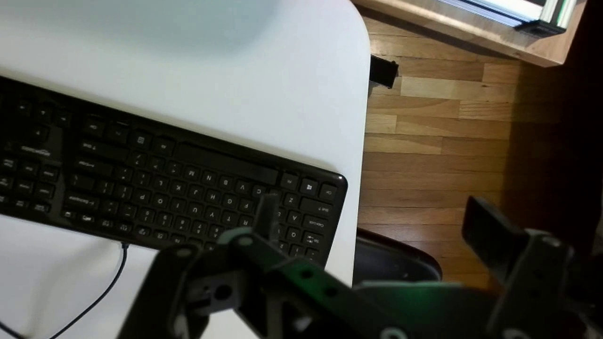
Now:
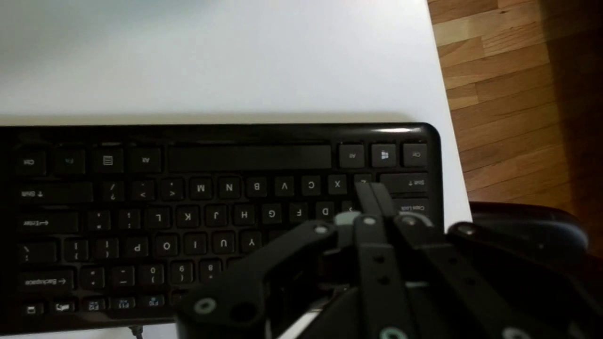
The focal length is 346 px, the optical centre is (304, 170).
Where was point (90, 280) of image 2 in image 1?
[108, 207]
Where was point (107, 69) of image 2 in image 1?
[156, 82]
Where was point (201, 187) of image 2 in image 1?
[192, 173]
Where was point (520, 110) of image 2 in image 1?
[472, 171]
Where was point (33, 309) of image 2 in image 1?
[69, 214]
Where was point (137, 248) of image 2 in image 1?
[142, 197]
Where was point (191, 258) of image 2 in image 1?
[172, 213]
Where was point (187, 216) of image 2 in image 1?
[178, 187]
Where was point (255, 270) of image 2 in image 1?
on the gripper
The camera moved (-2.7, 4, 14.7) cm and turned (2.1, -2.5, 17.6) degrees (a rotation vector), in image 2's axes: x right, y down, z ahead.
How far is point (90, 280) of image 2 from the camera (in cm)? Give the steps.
Same point in image 1: (108, 207)
Lens distortion: small
With the camera's turn undone = (108, 207) rotated by (-2.1, 2.5, -17.6) degrees = (148, 273)
Disparity in x = 148 - 90 = 58 px
Pixels from centre = 148 - 304 = -156 px
Depth = (focal length * move right - pixels from centre * move ahead) / disparity = (346 * (-2.7) - (-156) * 14.7) / 58 = (-934.2 - (-2293.2)) / 58 = 1359 / 58 = 23.4 cm
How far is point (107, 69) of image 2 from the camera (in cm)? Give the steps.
Same point in image 1: (156, 82)
Lens distortion: small
With the camera's turn undone = (156, 82) rotated by (-2.1, 2.5, -17.6) degrees = (157, 142)
Disparity in y = 142 - 69 = 73 px
Pixels from centre = 142 - 170 = -28 px
Depth = (focal length * move down - pixels from centre * move ahead) / disparity = (346 * 4 - (-28) * 14.7) / 73 = (1384 - (-411.6)) / 73 = 1795.6 / 73 = 24.6 cm
